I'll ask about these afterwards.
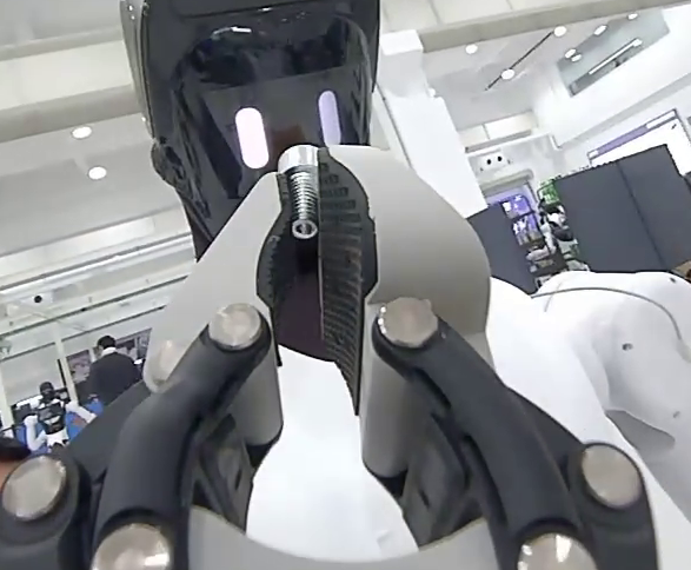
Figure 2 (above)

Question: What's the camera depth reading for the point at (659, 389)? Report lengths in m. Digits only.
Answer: 0.42

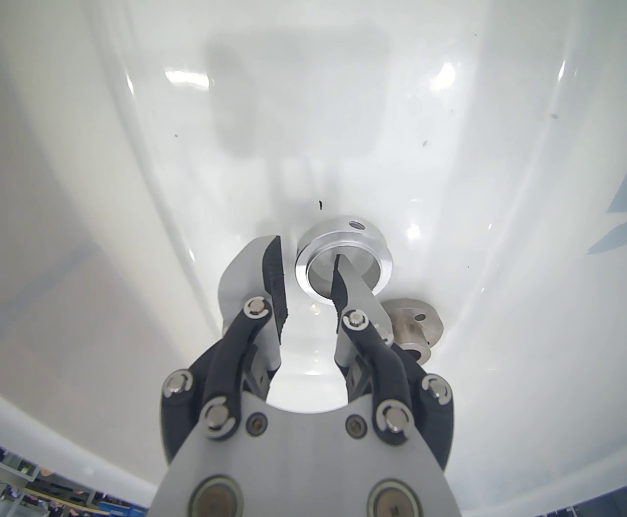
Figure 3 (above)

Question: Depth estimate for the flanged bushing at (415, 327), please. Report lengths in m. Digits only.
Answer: 0.14

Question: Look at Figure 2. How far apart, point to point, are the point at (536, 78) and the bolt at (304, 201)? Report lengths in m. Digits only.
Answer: 6.82

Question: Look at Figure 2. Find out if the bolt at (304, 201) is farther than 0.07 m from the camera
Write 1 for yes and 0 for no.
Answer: 1

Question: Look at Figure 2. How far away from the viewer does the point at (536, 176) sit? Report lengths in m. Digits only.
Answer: 5.90

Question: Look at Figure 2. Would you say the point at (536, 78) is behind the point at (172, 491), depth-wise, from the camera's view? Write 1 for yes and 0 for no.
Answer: 1

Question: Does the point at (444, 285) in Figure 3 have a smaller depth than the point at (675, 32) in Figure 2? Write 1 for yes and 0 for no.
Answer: 1

